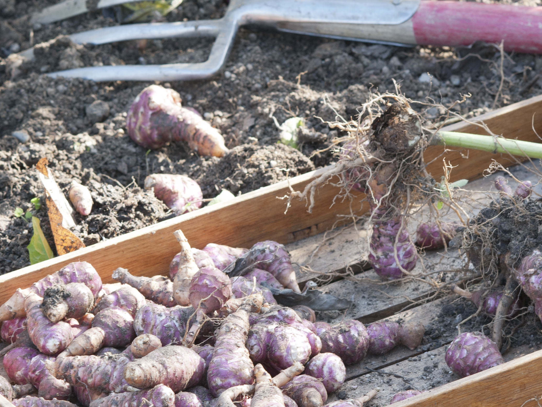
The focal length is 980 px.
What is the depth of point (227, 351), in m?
2.580
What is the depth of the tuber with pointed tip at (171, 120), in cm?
361.1
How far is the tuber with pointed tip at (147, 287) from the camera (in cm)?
290.4
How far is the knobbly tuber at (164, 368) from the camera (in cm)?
252.1
